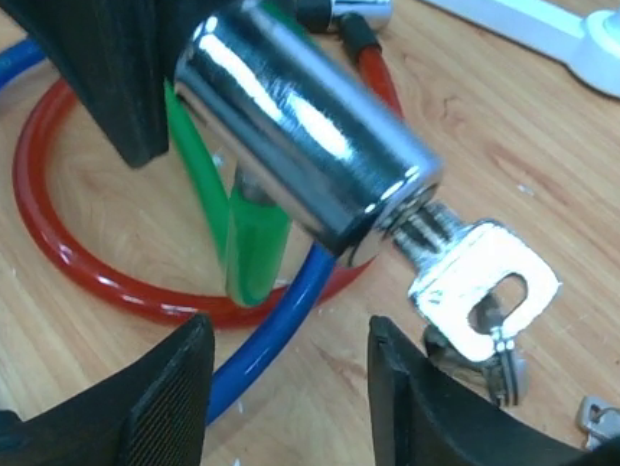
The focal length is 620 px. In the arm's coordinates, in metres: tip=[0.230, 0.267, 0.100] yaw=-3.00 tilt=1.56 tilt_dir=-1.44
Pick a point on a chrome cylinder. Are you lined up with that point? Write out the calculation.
Chrome cylinder: at (336, 157)
Going straight down, the gripper lands at: (245, 460)
Offset right in the picture ≈ -0.007 m, after correcting for the viewing angle (in raw pixels, the point is right of the landing spot)
Offset up in the picture ≈ -0.017 m, after correcting for the viewing angle (in raw pixels, the point is above the landing spot)
Picture right, in the arm's axes = (cos(yaw), sin(yaw)) = (cos(-3.00), sin(-3.00)) = (-0.990, -0.141)
Picture up, in the arm's axes = (-sin(yaw), cos(yaw)) = (0.141, -0.990)
Move = offset right · picture right + offset up · picture up = -0.007 · (-0.990, -0.141) + (-0.017) · (0.141, -0.990) = (0.005, 0.018) m
Goal = tip + move = (0.230, 0.267) + (0.005, 0.018) = (0.235, 0.285) m
Length of the move = √(0.005² + 0.018²) = 0.019 m
Lined up (within 0.02 m)? 0.019 < 0.02, so yes
